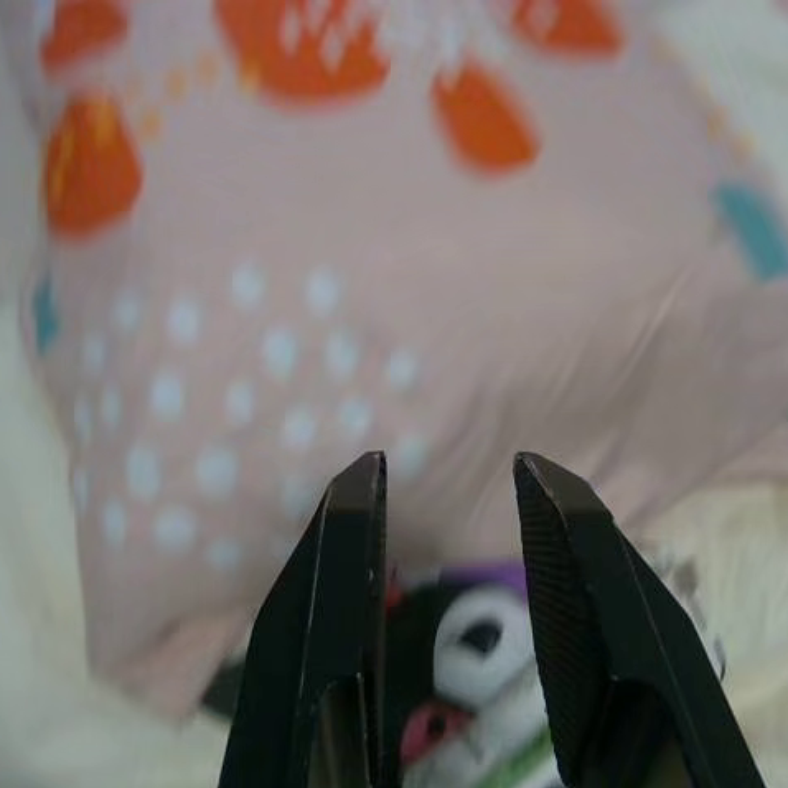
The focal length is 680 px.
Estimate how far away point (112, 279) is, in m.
0.25
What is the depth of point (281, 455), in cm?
23.2
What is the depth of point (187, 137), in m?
0.26
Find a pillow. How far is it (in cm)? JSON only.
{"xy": [447, 234], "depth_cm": 25.0}
